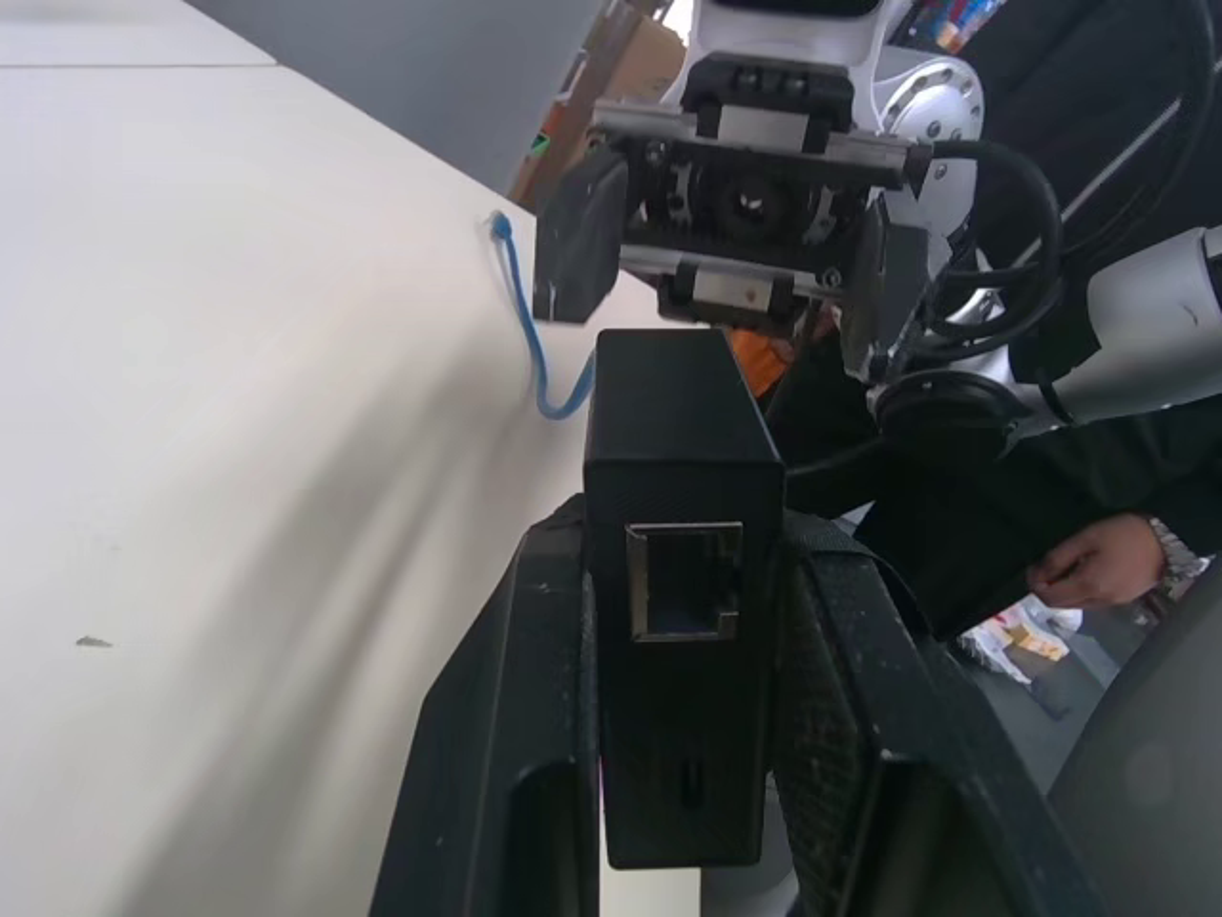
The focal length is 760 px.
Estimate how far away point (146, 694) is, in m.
0.166
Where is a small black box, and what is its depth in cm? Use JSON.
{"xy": [684, 472], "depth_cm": 7.8}
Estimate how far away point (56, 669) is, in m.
0.161
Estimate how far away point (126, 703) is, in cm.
16.3
